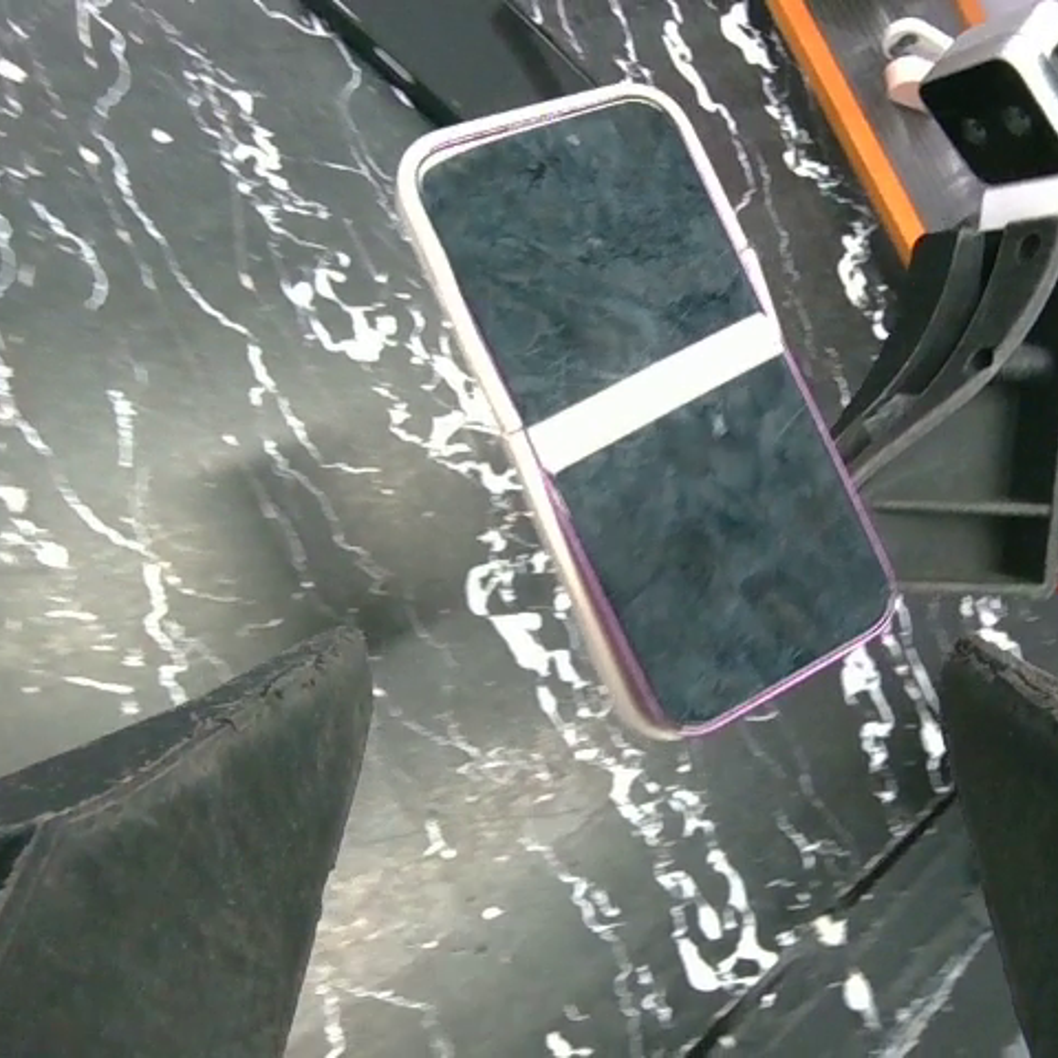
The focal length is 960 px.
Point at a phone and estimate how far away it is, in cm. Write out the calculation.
Position in the image: (565, 208)
Edges: (523, 109), (776, 694)
Size in pixels = √((776 − 523)² + (694 − 109)²) = 637 px
True size ≈ 14.8 cm
Distance from the camera = focal length × true size / size in pixels = 960 × 14.8 / 637 = 22.3 cm
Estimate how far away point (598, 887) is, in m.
0.382
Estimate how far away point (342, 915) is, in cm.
32.9
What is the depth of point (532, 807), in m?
0.374
